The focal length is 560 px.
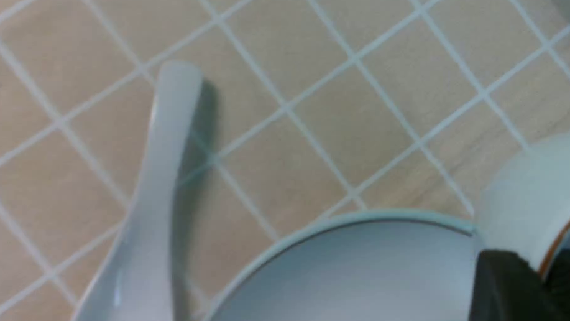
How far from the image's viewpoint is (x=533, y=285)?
102 millimetres

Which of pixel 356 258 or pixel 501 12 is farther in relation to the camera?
pixel 501 12

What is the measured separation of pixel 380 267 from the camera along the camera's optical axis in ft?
0.771

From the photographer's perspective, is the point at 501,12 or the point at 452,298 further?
the point at 501,12

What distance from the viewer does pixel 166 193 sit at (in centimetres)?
23.9

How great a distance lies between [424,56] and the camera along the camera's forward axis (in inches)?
9.97

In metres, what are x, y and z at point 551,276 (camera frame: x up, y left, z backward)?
(-0.025, -0.058, -0.120)

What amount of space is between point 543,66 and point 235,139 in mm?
147

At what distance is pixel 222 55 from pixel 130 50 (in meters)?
0.038

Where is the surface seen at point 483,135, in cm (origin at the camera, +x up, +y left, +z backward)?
(1.1, -9.1, -25.3)

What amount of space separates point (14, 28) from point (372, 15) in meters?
0.151

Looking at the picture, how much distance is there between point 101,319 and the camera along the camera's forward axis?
0.234 metres

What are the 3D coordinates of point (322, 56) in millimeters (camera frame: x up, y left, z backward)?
(46, -17, -249)

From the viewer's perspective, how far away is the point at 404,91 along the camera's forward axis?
251 mm

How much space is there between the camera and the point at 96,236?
0.236 metres

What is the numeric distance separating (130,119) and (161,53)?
31mm

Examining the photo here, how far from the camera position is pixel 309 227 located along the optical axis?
0.244 m

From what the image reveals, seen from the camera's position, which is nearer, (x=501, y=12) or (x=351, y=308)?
(x=351, y=308)

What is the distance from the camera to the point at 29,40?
238 millimetres

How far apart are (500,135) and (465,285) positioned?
2.77 inches
